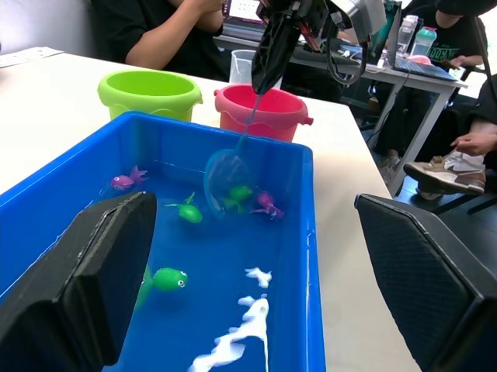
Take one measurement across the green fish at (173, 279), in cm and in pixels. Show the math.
Physical span ≈ 2.1 cm
Edges: (153, 279), (187, 279)
Span in the image = 187 − 153 = 34 px
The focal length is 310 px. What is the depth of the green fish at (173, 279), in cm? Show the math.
Depth = focal length × physical span ÷ span in the image = 310 × 2.1 ÷ 34 = 19.1 cm
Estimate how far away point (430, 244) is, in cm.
6.2
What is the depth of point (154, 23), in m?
0.866
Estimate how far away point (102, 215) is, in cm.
6.7
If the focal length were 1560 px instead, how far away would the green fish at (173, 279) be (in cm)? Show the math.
Depth = focal length × physical span ÷ span in the image = 1560 × 2.1 ÷ 34 = 96.4 cm
